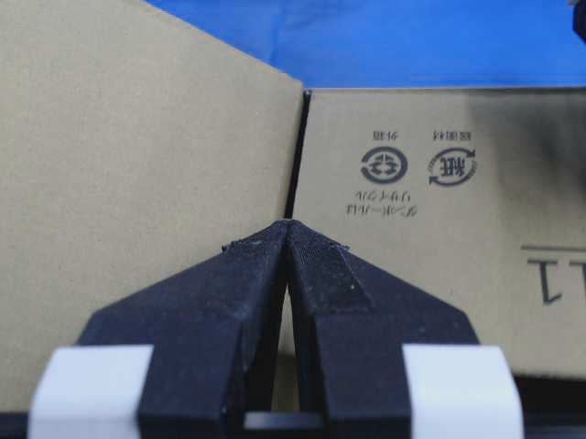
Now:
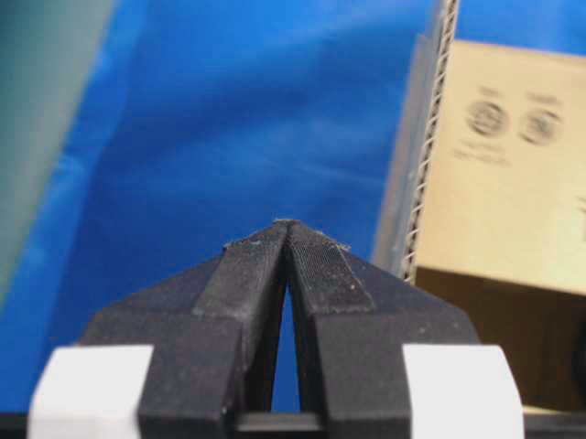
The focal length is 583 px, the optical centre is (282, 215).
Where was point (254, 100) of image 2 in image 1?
hidden
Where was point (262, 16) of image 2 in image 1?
hidden
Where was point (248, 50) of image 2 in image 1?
hidden
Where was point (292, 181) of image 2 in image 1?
hidden
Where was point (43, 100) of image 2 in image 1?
out of view
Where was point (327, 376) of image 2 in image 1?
on the gripper
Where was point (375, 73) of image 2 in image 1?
hidden
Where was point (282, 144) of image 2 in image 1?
hidden
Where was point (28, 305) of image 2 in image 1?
out of view
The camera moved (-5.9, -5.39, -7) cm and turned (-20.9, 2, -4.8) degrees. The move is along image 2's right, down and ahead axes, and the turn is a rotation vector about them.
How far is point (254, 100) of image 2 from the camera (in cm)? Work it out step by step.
In image 1: hidden, so can't triangulate
Estimated depth ≈ 35.2 cm
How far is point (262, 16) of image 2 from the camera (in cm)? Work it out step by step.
In image 1: hidden, so can't triangulate
Estimated depth ≈ 36.7 cm
